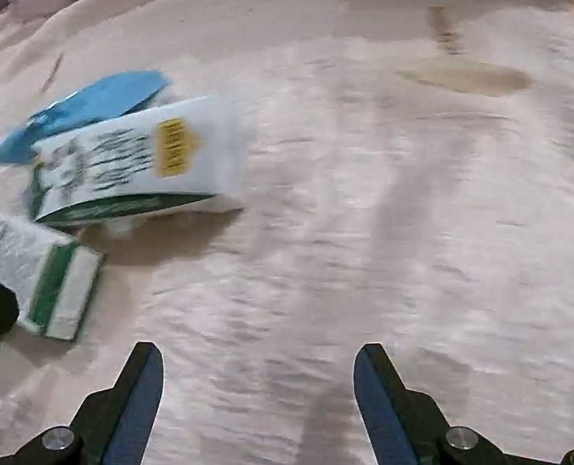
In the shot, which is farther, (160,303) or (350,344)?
(160,303)

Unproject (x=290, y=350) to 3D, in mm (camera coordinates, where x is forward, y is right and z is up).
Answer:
(157, 2, -43)

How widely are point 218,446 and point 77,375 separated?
86mm

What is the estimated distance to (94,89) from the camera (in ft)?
0.783

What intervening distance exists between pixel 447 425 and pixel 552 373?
0.205 feet

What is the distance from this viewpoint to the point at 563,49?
0.186 m

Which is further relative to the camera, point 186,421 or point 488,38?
point 488,38

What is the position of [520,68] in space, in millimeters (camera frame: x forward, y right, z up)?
(193, 124, 86)

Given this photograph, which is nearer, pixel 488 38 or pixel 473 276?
pixel 473 276

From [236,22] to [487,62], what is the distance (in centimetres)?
20.0

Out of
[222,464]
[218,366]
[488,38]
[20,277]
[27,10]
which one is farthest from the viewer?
[27,10]

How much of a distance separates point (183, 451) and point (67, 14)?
472mm

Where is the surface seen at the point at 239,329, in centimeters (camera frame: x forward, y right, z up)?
(17.2, -1.9, -3.9)

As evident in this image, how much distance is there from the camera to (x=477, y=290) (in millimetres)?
139

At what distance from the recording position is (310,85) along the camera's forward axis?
0.245m

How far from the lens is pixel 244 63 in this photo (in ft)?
0.923

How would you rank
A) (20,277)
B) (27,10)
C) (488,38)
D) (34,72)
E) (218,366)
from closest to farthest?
(218,366)
(20,277)
(488,38)
(34,72)
(27,10)

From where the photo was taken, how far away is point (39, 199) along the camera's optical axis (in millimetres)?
209

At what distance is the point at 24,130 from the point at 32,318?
0.132 metres

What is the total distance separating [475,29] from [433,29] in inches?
1.05

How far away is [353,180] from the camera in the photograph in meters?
0.200

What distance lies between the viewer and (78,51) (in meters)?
0.397

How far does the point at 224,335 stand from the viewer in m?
0.172
